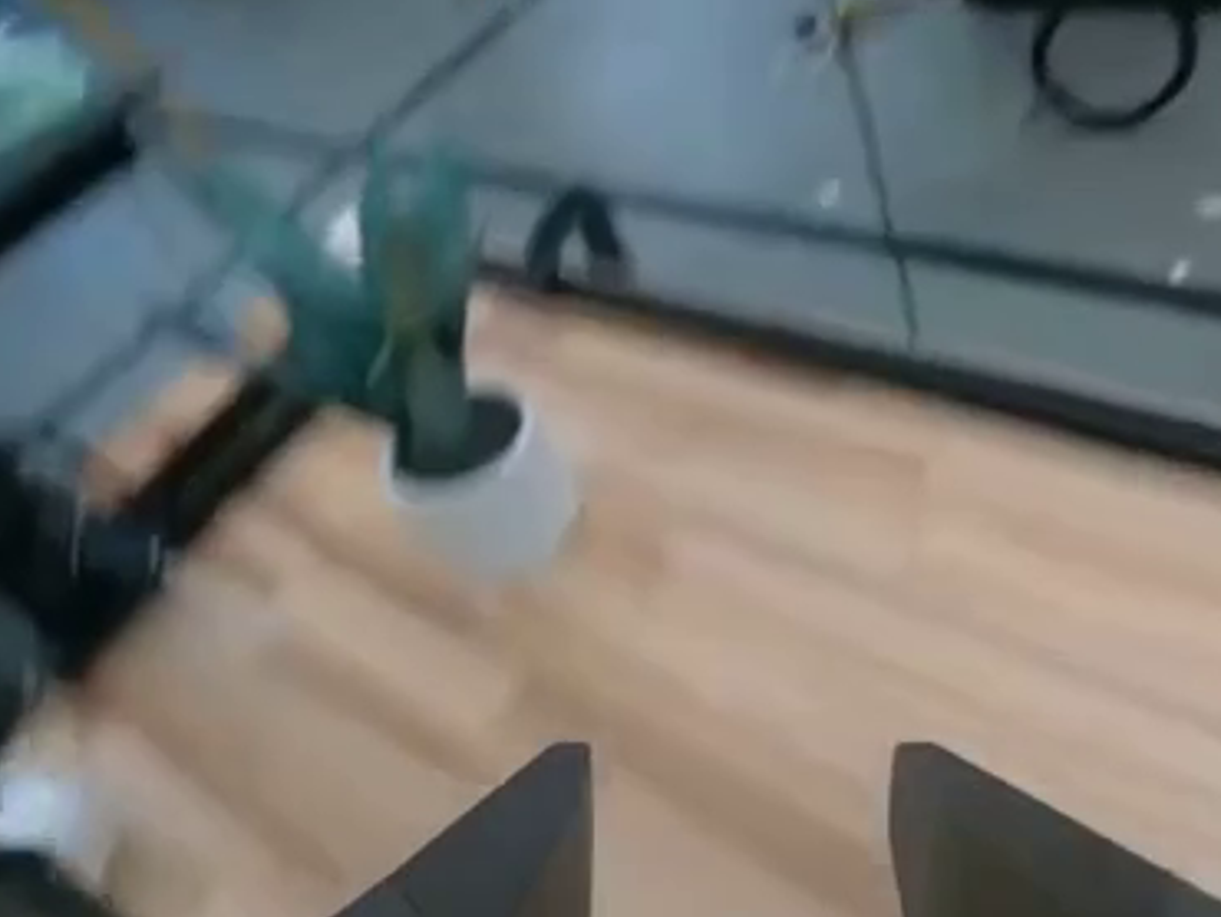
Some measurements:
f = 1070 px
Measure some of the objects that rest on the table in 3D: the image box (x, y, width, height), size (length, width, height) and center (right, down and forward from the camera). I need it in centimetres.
1. white object: [380, 389, 198, 195], [9.4, 5.3, 7.4], [-6.6, 2.9, 61.6] cm

